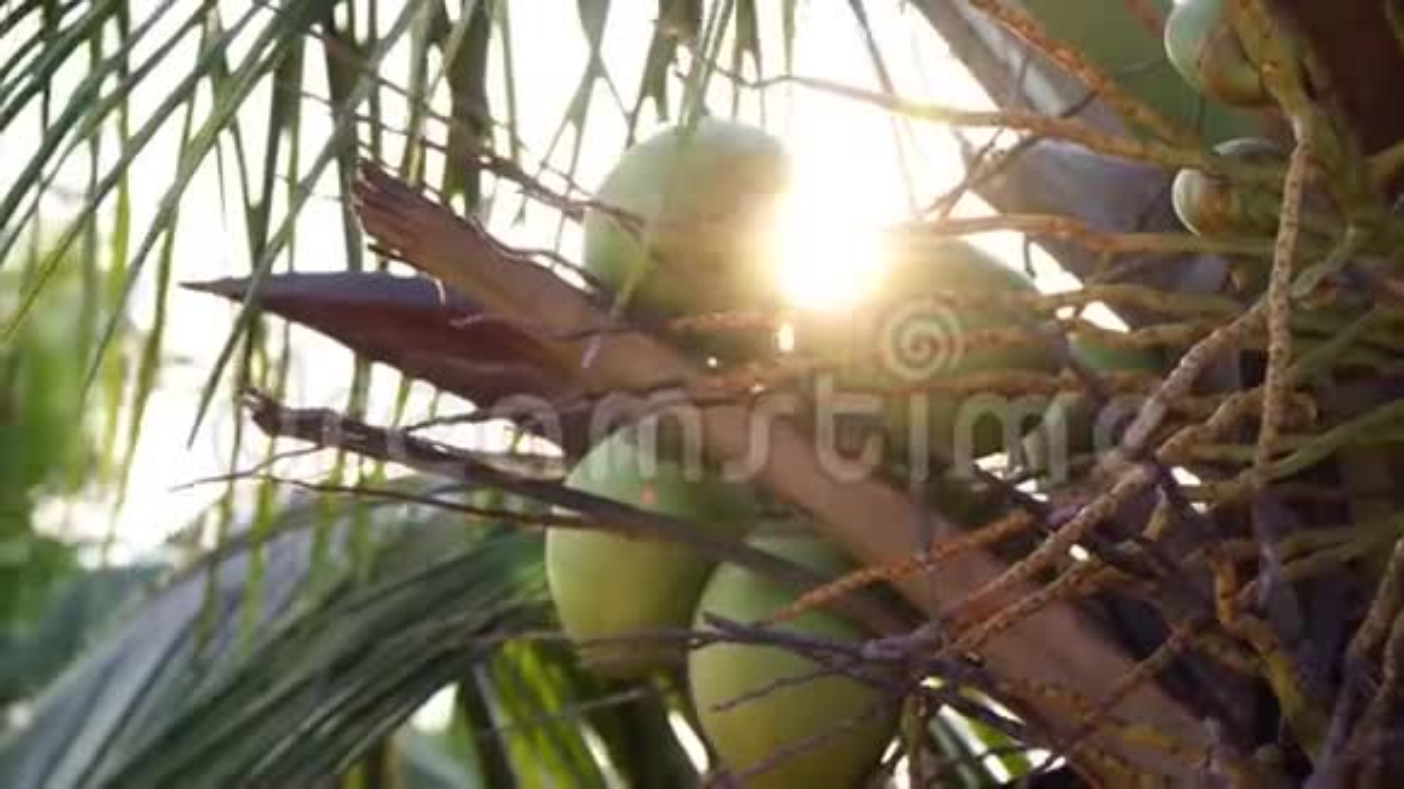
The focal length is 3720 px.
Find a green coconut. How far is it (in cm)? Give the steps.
Location: (935, 349)
Opposite edges: (887, 248), (1005, 446)
Size in the image = sqrt((1005 - 887)^2 + (446 - 248)^2) = 230 px
True size: about 20.0 cm
Distance = focal length * true size / size in the image = 3720 * 20.0 / 230 = 323.5 cm
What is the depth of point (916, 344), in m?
3.209
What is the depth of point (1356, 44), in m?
3.253
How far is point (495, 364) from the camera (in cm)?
350.5
